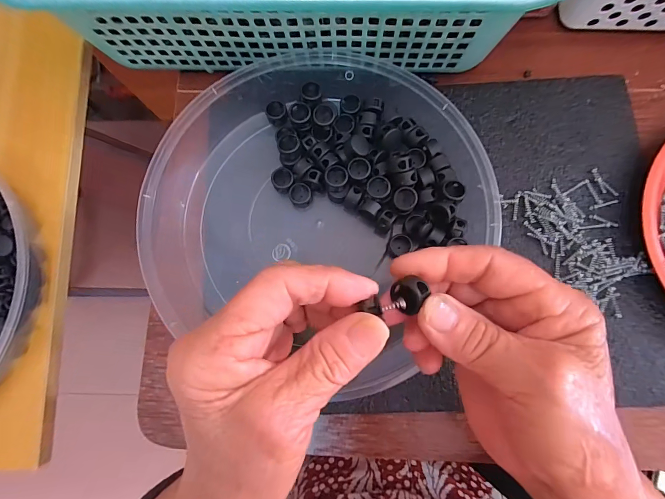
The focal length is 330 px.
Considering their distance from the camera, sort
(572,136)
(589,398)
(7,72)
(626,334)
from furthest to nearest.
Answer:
(7,72) → (572,136) → (626,334) → (589,398)

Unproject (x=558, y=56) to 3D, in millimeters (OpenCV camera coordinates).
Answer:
(193, -165, 281)

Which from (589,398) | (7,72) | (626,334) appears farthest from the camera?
(7,72)

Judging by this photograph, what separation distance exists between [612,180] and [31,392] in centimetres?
46.6

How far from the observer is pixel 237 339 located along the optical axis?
0.120 metres

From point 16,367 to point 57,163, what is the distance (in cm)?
16.7

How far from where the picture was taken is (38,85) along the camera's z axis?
11.73 inches

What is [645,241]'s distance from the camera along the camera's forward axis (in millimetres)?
228

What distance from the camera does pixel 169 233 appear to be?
242 millimetres

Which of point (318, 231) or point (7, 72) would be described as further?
point (7, 72)

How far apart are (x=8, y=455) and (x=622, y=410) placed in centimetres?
44.3

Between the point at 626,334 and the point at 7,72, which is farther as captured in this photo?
the point at 7,72

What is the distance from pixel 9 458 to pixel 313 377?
0.282 m

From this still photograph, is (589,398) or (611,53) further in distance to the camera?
(611,53)

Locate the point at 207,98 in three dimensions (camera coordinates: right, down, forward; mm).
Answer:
(-90, -109, 237)

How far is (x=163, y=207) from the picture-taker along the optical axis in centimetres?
23.7

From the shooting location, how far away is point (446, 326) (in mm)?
146

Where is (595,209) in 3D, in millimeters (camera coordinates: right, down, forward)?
(196, -30, 246)

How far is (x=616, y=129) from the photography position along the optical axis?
258mm

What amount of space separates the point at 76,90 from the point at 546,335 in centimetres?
39.8

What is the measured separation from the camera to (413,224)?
0.784 ft

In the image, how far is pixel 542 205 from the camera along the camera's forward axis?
0.805ft

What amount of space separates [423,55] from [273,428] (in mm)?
265
